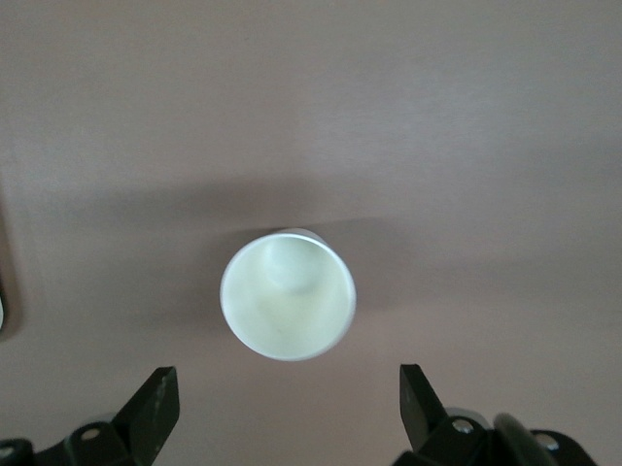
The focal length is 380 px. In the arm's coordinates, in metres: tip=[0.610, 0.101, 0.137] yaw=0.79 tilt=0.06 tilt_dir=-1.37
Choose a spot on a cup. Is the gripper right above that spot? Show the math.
Cup: at (288, 291)
Where the gripper would land: (303, 283)
Offset right in the image ≈ -0.011 m
Offset up in the image ≈ -0.006 m
Image right, in the arm's axes = (cos(yaw), sin(yaw)) = (cos(0.79), sin(0.79)) = (0.704, 0.710)
Image up, in the arm's axes = (-sin(yaw), cos(yaw)) = (-0.710, 0.704)
Move = offset right × image right + offset up × image up = -0.011 × (0.704, 0.710) + (-0.006) × (-0.710, 0.704) = (-0.003, -0.012) m
New position = tip + move = (0.610, 0.101) + (-0.003, -0.012) = (0.607, 0.089) m
Distance to move = √((-0.003)² + (-0.012)²) = 0.012 m
Lined up (within 0.02 m)? 0.012 < 0.02, so yes
